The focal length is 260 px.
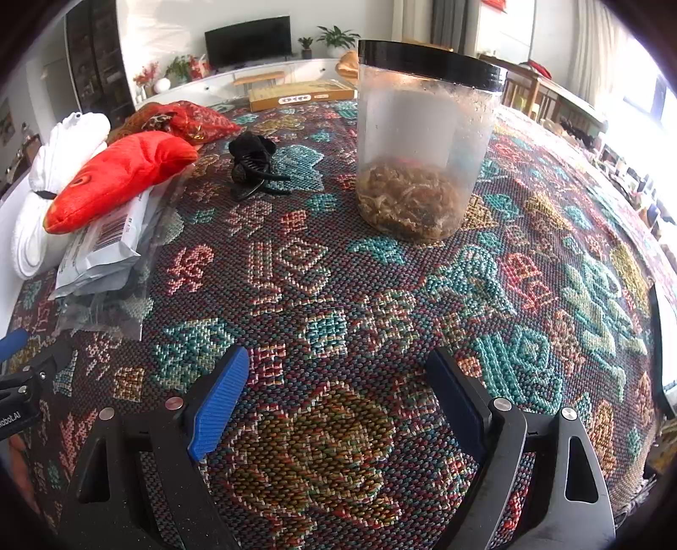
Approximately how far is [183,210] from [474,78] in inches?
8.78

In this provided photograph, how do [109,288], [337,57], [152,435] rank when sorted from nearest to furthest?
[152,435] < [109,288] < [337,57]

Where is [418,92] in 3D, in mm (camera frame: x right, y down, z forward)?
(38, -86, 92)

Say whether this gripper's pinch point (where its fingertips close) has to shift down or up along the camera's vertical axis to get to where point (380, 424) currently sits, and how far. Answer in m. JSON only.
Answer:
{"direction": "down", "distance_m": 0.024}

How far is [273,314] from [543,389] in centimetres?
15.1

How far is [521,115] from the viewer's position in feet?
1.546

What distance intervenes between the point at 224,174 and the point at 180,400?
21.7cm

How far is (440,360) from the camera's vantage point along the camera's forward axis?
0.098 m

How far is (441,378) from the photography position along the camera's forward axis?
0.307 ft

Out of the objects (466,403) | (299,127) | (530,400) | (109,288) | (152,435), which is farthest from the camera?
(299,127)

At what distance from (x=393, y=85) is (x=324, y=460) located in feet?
0.551

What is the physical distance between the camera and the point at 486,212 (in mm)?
184

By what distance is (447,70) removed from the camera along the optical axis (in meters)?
0.077

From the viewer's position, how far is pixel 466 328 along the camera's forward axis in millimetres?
123

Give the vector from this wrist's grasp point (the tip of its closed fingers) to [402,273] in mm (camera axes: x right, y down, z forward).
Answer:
(38, -41, 17)

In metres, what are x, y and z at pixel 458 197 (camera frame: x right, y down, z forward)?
(0.075, -0.050, 0.140)

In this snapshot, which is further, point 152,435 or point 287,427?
point 287,427

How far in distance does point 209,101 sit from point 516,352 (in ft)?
9.716

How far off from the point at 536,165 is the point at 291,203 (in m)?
0.343

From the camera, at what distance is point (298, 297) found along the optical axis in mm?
137

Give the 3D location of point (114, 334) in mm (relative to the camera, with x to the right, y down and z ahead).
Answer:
(-140, 34, 120)

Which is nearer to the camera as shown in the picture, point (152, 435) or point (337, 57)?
point (152, 435)

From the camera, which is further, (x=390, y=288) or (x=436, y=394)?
(x=390, y=288)

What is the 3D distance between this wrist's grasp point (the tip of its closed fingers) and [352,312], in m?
0.022

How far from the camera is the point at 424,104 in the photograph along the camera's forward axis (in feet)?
0.314

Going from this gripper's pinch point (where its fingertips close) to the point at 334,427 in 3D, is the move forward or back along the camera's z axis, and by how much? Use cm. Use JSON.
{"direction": "back", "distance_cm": 3.2}

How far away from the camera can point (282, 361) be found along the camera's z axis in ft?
0.381
